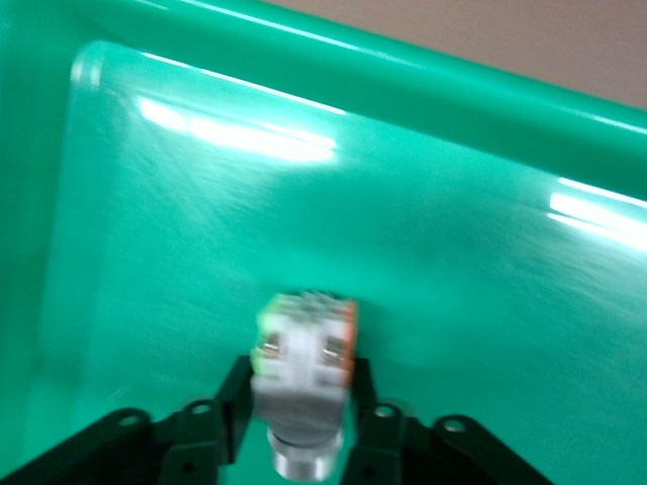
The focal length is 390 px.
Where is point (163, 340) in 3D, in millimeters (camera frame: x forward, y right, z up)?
(168, -70, -40)

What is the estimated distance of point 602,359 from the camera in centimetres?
14.8

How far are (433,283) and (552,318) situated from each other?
0.047m

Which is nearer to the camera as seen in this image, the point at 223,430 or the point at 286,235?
the point at 223,430

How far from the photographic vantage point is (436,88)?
11.8 cm

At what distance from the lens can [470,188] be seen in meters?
0.142

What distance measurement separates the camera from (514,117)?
119mm

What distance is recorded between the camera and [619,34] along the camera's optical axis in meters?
0.128

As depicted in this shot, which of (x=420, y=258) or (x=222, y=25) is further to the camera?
(x=420, y=258)

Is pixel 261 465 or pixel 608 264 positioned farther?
pixel 261 465

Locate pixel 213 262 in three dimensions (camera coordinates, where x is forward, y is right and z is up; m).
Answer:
(0.158, -0.046, -0.006)

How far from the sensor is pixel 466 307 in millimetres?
150

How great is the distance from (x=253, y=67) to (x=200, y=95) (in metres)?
0.025

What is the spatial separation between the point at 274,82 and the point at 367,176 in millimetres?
47

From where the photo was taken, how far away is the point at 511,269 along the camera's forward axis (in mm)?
146

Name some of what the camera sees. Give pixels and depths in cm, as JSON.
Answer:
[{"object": "whitish-silver button", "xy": [303, 349], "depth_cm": 12.7}, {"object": "green tray", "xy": [303, 182], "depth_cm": 14.8}]

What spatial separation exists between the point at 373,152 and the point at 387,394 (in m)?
0.097

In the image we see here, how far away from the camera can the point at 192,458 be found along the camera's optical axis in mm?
88
